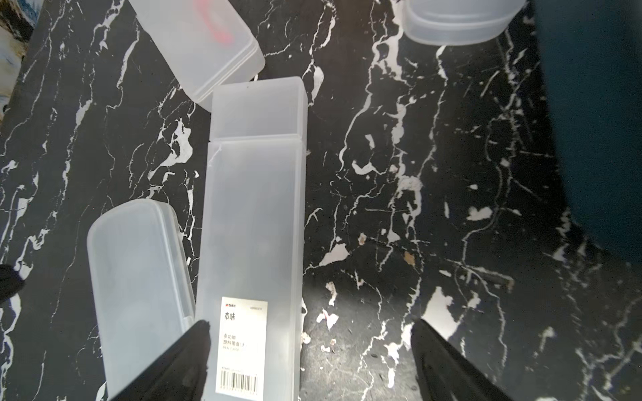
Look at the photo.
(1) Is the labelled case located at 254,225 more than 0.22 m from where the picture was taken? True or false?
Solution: False.
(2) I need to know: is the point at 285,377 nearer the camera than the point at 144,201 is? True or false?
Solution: True.
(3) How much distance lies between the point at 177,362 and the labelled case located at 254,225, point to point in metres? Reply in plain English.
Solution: The point at 177,362 and the labelled case located at 254,225 sit about 0.084 m from each other.
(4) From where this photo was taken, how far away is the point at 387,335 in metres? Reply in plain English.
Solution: From the lens, the point at 387,335 is about 0.147 m away.
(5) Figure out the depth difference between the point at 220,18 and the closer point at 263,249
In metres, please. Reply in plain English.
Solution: The difference in camera distance, the point at 220,18 minus the point at 263,249, is 0.031 m.
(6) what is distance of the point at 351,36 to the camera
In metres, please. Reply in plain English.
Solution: Measured from the camera, the point at 351,36 is 0.178 m away.
